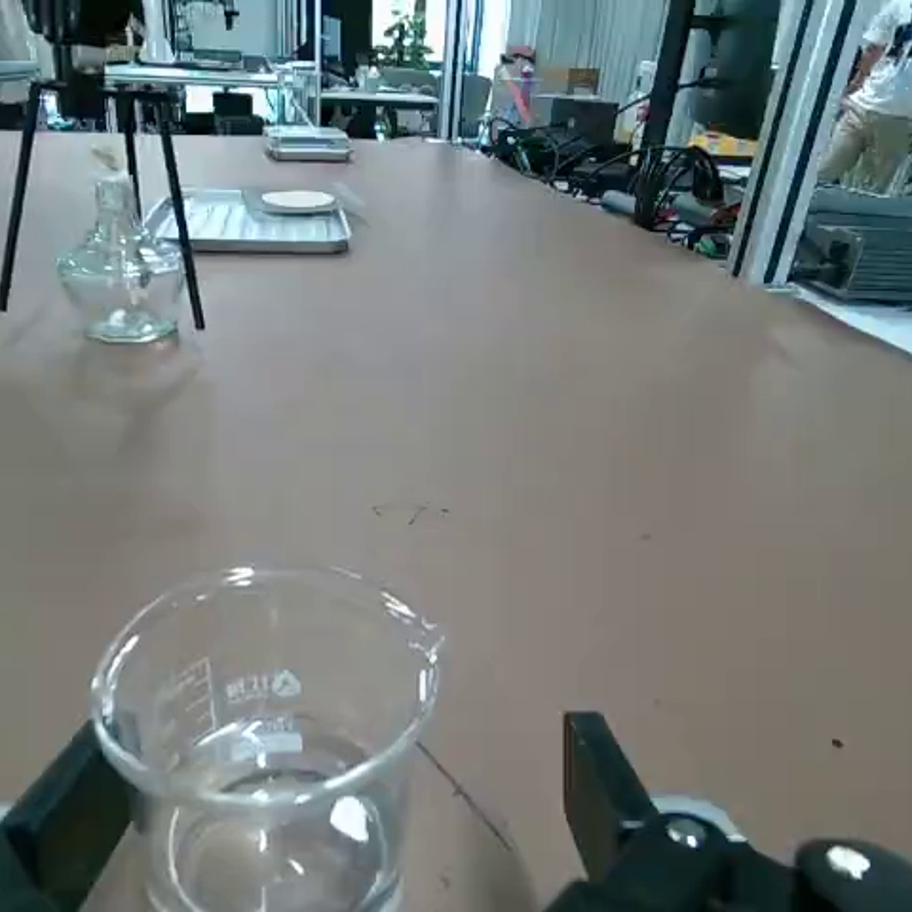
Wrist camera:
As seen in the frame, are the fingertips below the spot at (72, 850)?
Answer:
No
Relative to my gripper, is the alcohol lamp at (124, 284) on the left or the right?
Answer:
Left
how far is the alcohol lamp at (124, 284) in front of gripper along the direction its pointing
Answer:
Approx. 30.2 centimeters
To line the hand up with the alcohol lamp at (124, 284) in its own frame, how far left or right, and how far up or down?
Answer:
Left 15.5 centimeters; up 12.6 centimeters
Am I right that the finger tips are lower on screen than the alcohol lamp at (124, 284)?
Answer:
Yes
